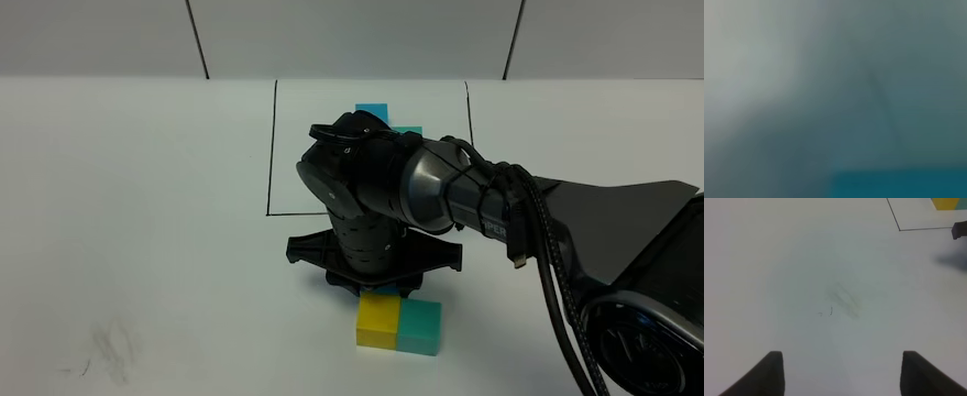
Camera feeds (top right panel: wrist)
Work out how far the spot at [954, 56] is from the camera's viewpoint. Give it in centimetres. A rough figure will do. Approx. 12 cm
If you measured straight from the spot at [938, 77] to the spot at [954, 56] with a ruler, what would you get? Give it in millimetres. Approx. 5 mm
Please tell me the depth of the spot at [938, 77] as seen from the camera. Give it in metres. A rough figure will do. Approx. 0.12 m
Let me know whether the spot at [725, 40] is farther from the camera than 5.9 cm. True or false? True
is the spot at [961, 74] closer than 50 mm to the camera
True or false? False
